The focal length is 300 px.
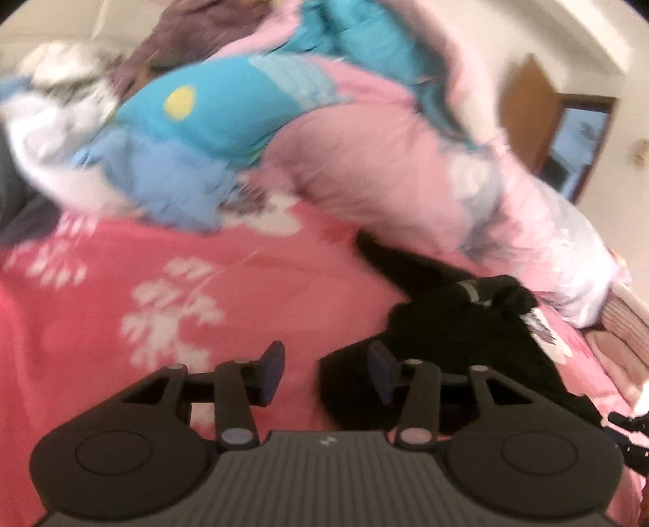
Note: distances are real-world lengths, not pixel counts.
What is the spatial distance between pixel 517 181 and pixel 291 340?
62.5 cm

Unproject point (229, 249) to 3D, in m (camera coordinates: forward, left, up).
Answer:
(0.305, 0.101, 0.030)

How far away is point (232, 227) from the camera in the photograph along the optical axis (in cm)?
36.1

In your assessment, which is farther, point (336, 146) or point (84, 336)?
point (336, 146)

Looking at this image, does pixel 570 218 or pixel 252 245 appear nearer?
pixel 252 245

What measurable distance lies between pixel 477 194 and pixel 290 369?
0.537 meters

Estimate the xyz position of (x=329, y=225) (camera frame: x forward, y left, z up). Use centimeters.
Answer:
(49.3, -0.5, 8.8)

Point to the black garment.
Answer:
(458, 345)

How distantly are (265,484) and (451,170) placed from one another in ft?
1.953

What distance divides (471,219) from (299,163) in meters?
0.374

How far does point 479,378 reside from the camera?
8.3 cm

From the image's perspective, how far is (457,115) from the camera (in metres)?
0.520

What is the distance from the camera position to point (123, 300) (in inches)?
7.10

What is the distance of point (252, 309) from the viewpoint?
0.238 metres

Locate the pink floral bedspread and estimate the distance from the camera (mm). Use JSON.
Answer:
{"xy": [162, 284], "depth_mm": 216}

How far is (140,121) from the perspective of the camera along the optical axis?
0.415 meters

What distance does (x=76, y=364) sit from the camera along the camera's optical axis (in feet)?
0.395

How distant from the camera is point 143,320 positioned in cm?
17.4
